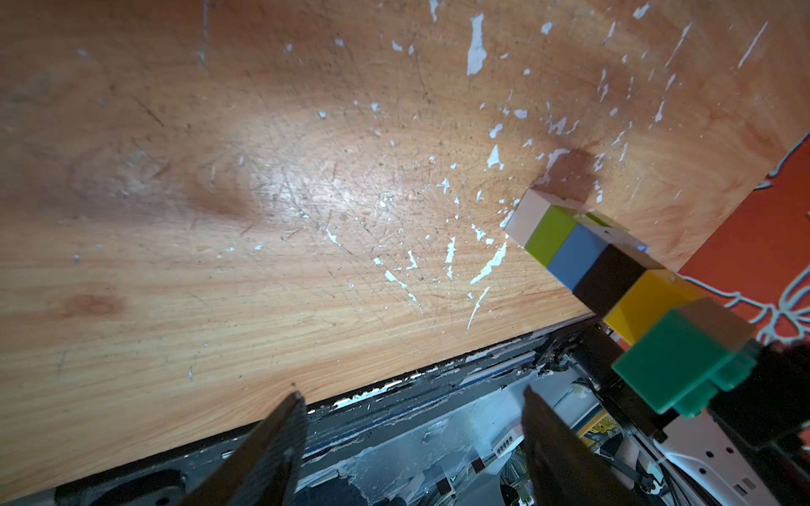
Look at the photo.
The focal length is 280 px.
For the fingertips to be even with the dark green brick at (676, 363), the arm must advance two centimetres.
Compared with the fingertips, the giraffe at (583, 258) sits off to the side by ten centimetres to the right.
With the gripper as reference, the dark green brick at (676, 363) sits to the right.
